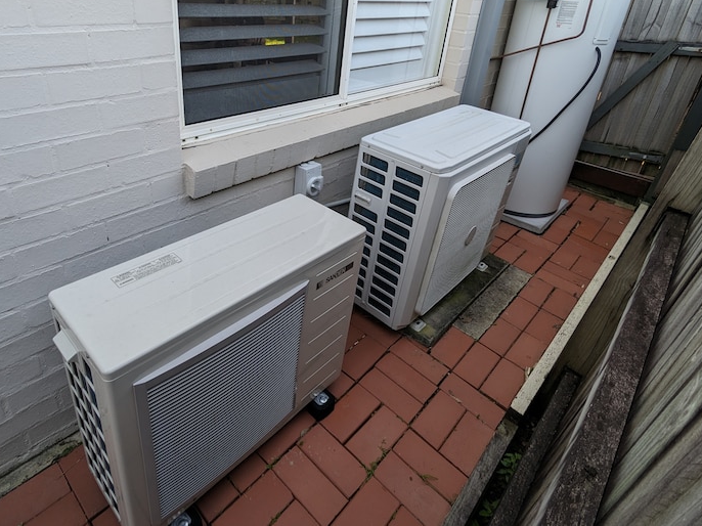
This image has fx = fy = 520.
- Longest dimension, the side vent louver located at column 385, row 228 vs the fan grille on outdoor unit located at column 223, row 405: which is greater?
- Looks like the fan grille on outdoor unit.
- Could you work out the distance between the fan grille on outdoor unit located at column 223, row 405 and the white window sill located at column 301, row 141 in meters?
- Straight line: 0.88m.
